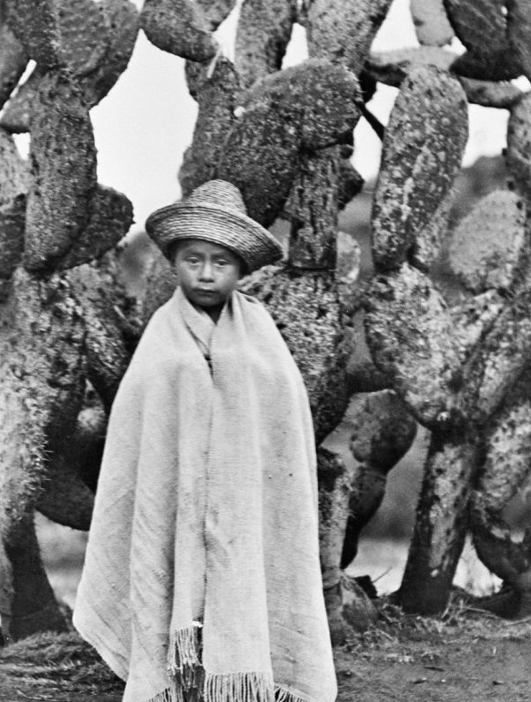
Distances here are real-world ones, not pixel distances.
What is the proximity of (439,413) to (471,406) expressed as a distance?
0.15 metres

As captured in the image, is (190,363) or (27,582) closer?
(190,363)

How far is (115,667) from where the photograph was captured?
4548 mm

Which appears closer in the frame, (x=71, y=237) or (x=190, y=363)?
(x=190, y=363)

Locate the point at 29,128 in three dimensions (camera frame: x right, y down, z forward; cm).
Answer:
(-90, -85, 539)

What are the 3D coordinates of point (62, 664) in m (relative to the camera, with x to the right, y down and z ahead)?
(-0.74, 1.15, 5.18)

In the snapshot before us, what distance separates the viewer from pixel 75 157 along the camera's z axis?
204 inches

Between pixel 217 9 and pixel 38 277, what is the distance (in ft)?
4.86

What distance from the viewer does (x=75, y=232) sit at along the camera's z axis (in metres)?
5.24

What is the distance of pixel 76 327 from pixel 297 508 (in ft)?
4.35

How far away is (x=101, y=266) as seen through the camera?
5.65 metres

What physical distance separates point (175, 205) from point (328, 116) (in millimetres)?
851

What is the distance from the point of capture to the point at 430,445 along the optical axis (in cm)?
587

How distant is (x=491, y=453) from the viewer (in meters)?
5.82

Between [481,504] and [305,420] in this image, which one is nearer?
[305,420]

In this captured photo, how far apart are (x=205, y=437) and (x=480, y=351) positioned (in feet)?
5.69

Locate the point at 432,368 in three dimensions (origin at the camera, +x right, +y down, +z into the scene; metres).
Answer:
(0.66, 0.07, 5.57)

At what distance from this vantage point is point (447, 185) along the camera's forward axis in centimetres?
560

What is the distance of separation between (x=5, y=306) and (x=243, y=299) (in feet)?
4.09

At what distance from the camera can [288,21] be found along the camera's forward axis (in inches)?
237

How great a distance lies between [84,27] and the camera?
18.3 ft
